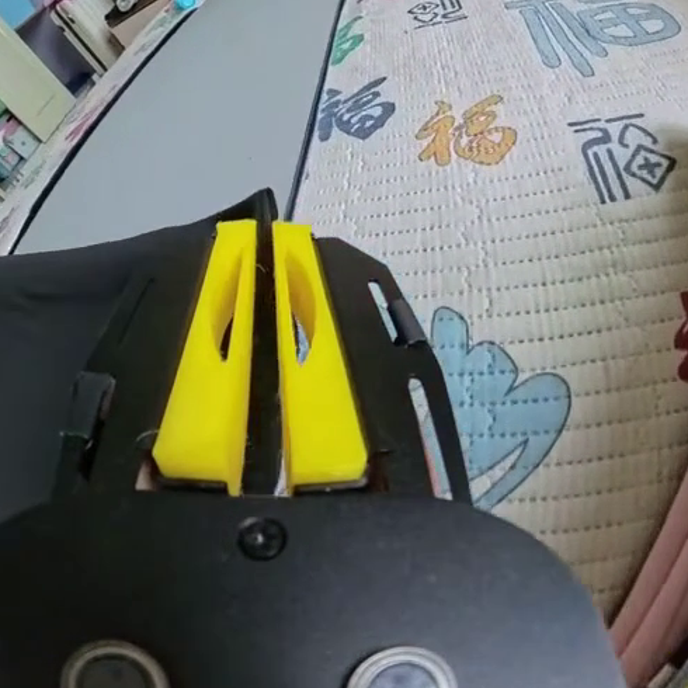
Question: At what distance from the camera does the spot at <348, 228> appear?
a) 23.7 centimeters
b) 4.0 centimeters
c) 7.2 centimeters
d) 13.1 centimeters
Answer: a

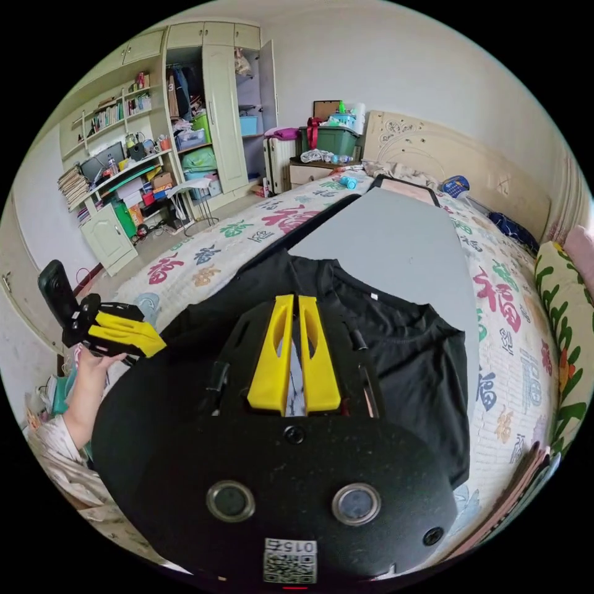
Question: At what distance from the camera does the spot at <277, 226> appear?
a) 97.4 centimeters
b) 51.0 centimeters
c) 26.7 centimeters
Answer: b

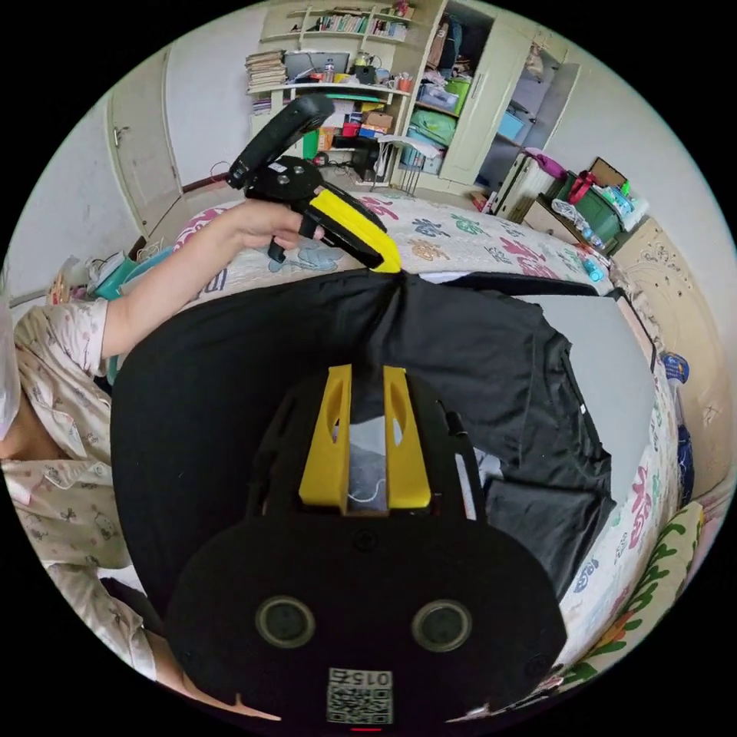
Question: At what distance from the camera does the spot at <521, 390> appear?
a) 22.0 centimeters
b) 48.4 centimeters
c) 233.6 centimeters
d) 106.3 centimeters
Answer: a

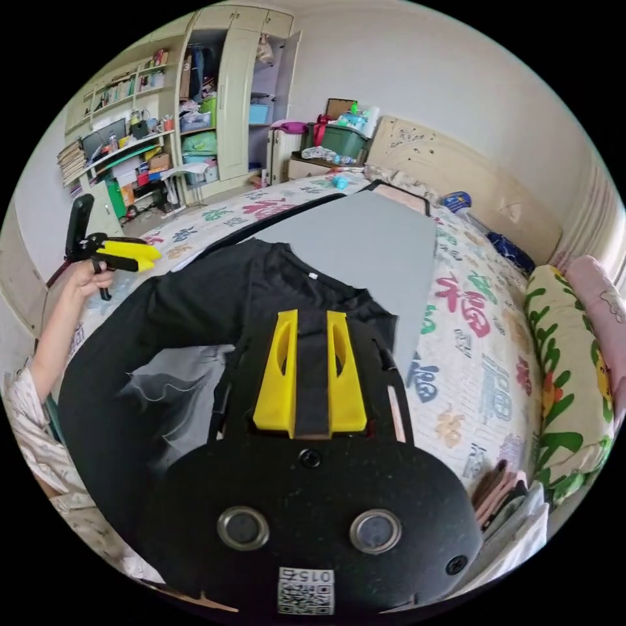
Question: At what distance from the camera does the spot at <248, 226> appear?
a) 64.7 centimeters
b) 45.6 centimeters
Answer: b

